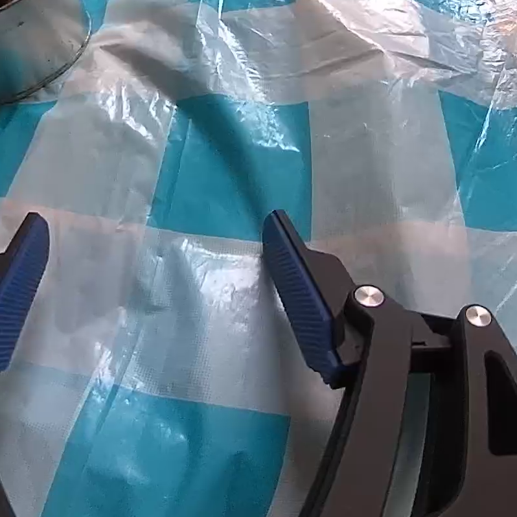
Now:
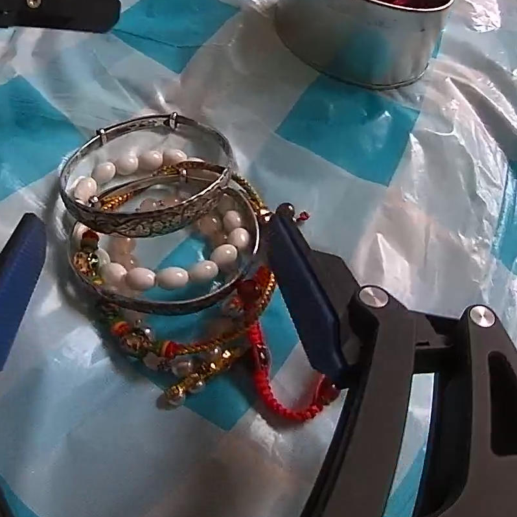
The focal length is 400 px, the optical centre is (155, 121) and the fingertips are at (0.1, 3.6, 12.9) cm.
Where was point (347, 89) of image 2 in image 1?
out of view
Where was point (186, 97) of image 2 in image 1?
out of view
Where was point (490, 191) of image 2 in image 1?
[141, 151]
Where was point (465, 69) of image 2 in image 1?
[126, 27]
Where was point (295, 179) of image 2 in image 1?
out of view
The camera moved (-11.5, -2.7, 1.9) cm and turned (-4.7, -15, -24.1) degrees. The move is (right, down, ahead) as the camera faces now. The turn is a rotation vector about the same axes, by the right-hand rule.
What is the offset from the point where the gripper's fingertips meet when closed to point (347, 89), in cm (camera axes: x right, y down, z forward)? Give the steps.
In image 1: out of view, so can't triangulate
Depth ≈ 17.6 cm
Right of the camera ≈ 9.2 cm
Down from the camera ≈ -1.5 cm
From the fingertips = (right, down, depth) − fingertips = (9.2, -1.5, 17.6) − (0.1, 3.6, 12.9) = (9.1, -5.1, 4.7) cm
Would closing now pinch that exact spot? no
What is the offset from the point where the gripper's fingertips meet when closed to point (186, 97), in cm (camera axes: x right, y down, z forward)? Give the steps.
In image 1: out of view, so can't triangulate
Depth ≈ 18.0 cm
Right of the camera = (x − centre x) × depth ÷ focal length = (186 − 155) × 18.0 ÷ 400 = 1.4 cm
Down from the camera = (y − centre y) × depth ÷ focal length = (97 − 121) × 18.0 ÷ 400 = -1.1 cm
From the fingertips = (right, down, depth) − fingertips = (1.4, -1.1, 18.0) − (0.1, 3.6, 12.9) = (1.3, -4.7, 5.1) cm
Would closing now pinch that exact spot? no
